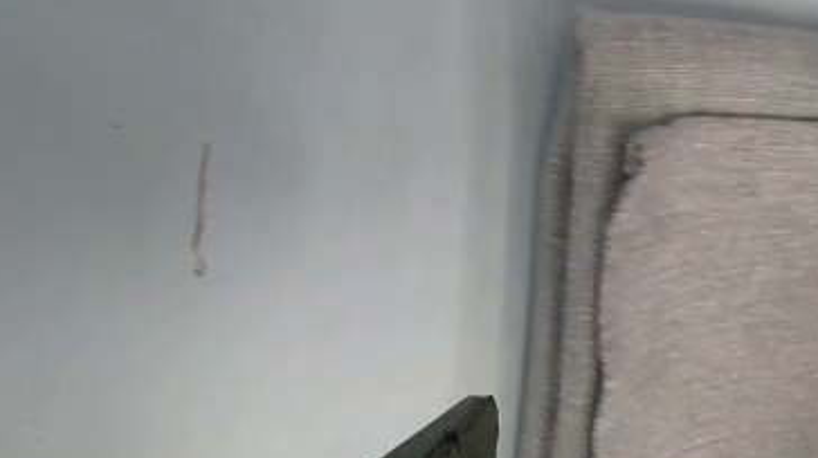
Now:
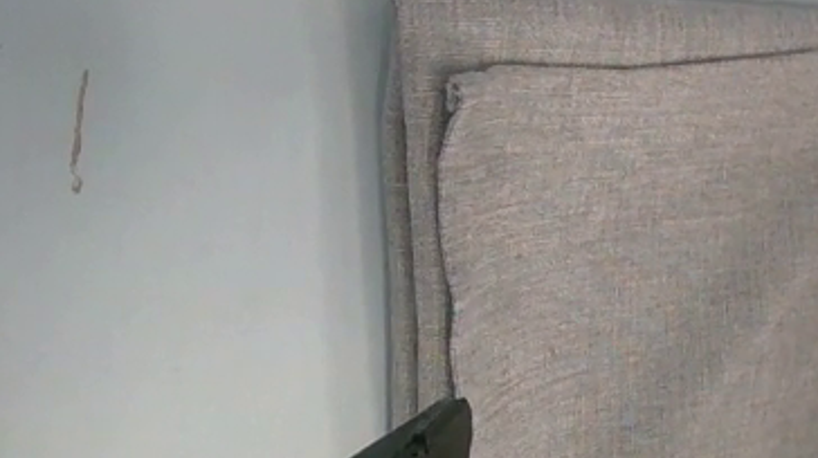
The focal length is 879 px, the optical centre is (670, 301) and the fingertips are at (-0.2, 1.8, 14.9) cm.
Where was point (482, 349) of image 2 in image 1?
[626, 426]
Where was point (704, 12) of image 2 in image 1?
out of view
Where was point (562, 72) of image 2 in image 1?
[749, 125]
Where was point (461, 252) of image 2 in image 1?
[618, 325]
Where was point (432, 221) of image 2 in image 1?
[591, 290]
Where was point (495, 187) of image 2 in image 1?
[661, 250]
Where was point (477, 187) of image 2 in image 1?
[643, 252]
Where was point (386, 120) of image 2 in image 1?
[549, 168]
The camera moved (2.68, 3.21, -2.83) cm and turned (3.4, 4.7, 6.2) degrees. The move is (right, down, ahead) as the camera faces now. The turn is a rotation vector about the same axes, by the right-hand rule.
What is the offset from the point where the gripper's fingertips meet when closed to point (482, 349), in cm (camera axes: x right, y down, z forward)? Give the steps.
Same point in image 1: (626, 426)
Lens distortion: small
Corrected for the turn = (626, 426) rotated by (-3.4, -4.7, -6.2) degrees = (569, 489)
Disparity in y = 489 - 349 = 140 px
Pixels from centre = 489 - 301 = 188 px
Depth = (focal length * move down - pixels from centre * move ahead) / disparity = (879 * 3.21 - 188 * (-2.83)) / 140 = (2821.59 - (-532.04)) / 140 = 3353.63 / 140 = 24.0 cm
Right of the camera = (x - centre x) * depth / focal length = (482 - 670) * 24.0 / 879 = -5.1 cm
Down from the camera = (y - centre y) * depth / focal length = (349 - 301) * 24.0 / 879 = 1.3 cm
From the fingertips = (right, down, depth) - fingertips = (-5.1, 1.3, 24.0) - (-0.2, 1.8, 14.9) = (-4.9, -0.5, 9.1) cm
If I closed now, would that point be between the fingertips? no
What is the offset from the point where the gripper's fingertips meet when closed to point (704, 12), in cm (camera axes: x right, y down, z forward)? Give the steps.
Same point in image 1: out of view, so can't triangulate
Estimated depth: about 26.6 cm
Right of the camera = (x - centre x) * depth / focal length = (704 - 670) * 26.6 / 879 = 1.0 cm
Down from the camera = (y - centre y) * depth / focal length = (12 - 301) * 26.6 / 879 = -8.7 cm
From the fingertips = (right, down, depth) - fingertips = (1.0, -8.7, 26.6) - (-0.2, 1.8, 14.9) = (1.2, -10.5, 11.7) cm
If I closed now, would that point be between the fingertips? no
